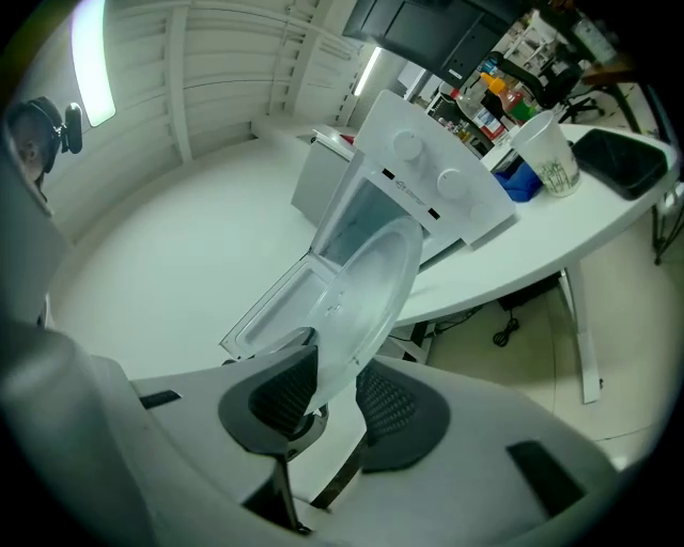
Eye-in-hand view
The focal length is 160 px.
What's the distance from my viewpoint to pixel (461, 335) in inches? 34.6
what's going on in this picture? a gripper is holding a pale round plate in front of an open white microwave-like appliance on a white table, with a cup, a phone and some bottles nearby.
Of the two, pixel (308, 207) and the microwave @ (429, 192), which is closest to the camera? microwave @ (429, 192)
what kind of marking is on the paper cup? a dark, plant-like print
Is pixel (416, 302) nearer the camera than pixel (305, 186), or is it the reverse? pixel (416, 302)
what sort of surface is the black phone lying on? a white tabletop
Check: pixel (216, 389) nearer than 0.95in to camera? no
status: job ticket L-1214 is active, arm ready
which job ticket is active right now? L-1214
